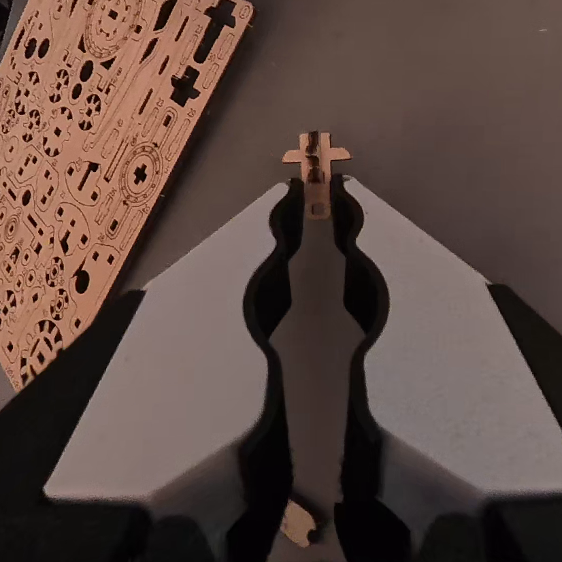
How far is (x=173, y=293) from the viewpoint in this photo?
0.318ft

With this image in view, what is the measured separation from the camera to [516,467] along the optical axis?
0.067m

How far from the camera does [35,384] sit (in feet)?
0.272

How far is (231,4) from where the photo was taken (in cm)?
18.9
